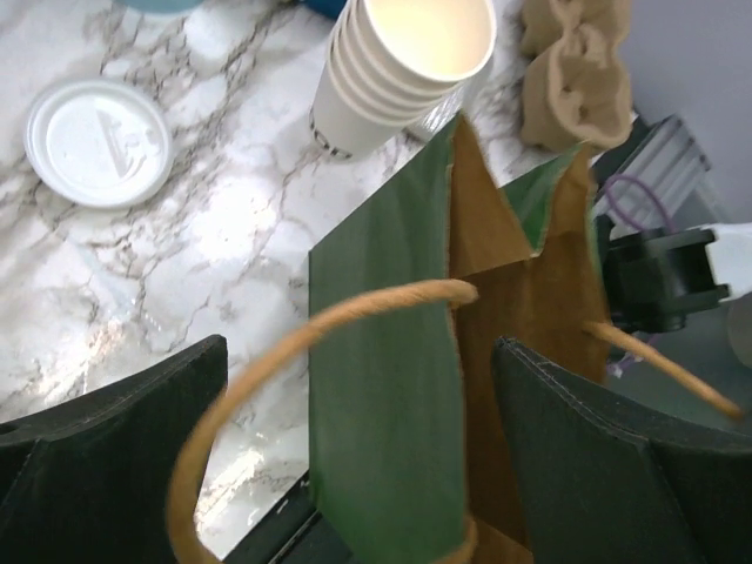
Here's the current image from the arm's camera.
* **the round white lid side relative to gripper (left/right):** left
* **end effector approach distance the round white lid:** 0.214 m
